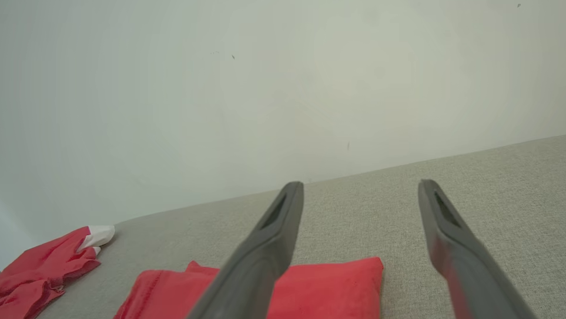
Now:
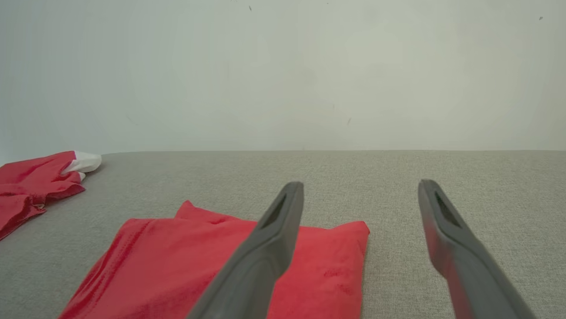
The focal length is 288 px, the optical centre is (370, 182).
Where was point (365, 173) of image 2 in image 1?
[368, 197]
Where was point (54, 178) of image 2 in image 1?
[70, 257]
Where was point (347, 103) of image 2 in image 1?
[342, 128]
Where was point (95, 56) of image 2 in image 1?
[98, 131]
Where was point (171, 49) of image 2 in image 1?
[166, 110]
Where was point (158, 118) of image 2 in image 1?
[165, 177]
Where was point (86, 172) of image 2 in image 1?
[100, 245]
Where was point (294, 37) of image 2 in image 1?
[278, 76]
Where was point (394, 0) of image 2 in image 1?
[367, 21]
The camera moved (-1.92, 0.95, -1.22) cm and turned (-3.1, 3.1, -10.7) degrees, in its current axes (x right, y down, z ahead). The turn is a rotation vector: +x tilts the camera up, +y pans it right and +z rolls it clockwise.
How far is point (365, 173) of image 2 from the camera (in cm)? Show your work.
Match in image 1: (368, 197)
Lens distortion: small
With the camera's turn undone = (368, 197) rotated by (3.1, -3.1, 10.7) degrees = (351, 179)
Parallax in x = 351 - 365 = -14 px
Pixels from centre = 351 - 370 = -19 px
Depth = (focal length * move right - pixels from centre * move ahead) / parallax = (288 * (-1.92) - (-19) * (-1.22)) / (-14) = (-552.96 - 23.18) / (-14) = -576.14 / (-14) = 41.2 cm
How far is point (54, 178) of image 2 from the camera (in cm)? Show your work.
Match in image 1: (70, 257)
Lens distortion: too large to triangulate
Estimated depth: about 40.3 cm
